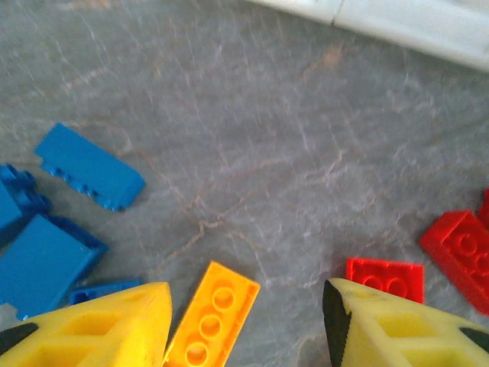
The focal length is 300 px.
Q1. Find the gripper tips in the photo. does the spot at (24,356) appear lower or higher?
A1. Lower

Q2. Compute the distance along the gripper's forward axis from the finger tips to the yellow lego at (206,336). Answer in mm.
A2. 41 mm

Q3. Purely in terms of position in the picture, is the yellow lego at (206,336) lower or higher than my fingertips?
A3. Lower

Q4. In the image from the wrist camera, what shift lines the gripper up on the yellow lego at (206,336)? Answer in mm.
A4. Left: 20 mm, then down: 73 mm

